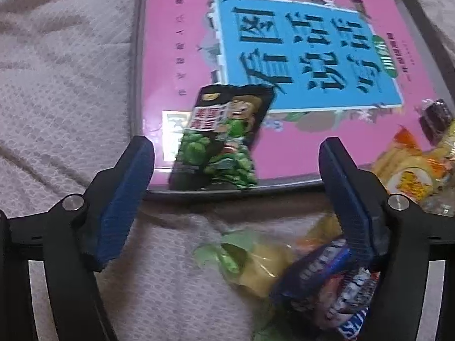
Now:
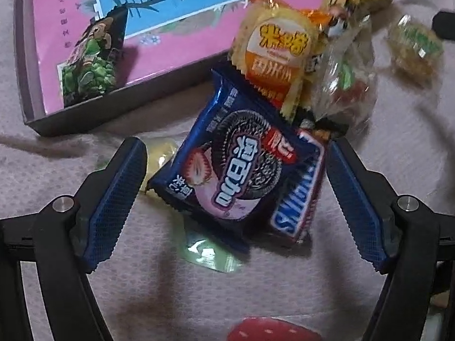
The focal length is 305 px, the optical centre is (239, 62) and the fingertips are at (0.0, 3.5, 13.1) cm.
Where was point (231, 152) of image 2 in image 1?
[352, 277]
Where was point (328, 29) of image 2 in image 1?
[440, 180]
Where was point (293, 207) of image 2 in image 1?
[359, 317]
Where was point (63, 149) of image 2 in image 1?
[163, 220]
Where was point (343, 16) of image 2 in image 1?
[451, 171]
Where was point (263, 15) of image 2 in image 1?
[407, 162]
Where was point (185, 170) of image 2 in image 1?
[318, 291]
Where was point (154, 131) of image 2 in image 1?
[262, 225]
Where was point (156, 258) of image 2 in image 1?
[229, 340]
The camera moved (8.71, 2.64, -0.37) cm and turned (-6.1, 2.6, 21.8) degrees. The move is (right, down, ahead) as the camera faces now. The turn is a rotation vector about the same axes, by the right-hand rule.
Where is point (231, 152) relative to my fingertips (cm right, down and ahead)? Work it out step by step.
Match in image 1: (352, 277)
Lens distortion: too large to triangulate
Estimated depth ≈ 13.0 cm
Right of the camera ≈ -0.4 cm
Down from the camera ≈ 4.0 cm
From the fingertips = (right, down, depth) − fingertips = (-0.4, 4.0, 13.0) − (0.0, 3.5, 13.1) = (-0.4, 0.5, -0.1) cm
Between the fingers? yes
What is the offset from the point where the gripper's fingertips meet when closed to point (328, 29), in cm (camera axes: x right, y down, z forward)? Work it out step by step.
Match in image 1: (440, 180)
Lens distortion: too large to triangulate
Estimated depth ≈ 16.9 cm
Right of the camera ≈ 5.1 cm
Down from the camera ≈ -1.9 cm
From the fingertips = (right, down, depth) − fingertips = (5.1, -1.9, 16.9) − (0.0, 3.5, 13.1) = (5.1, -5.4, 3.8) cm
Between the fingers? no
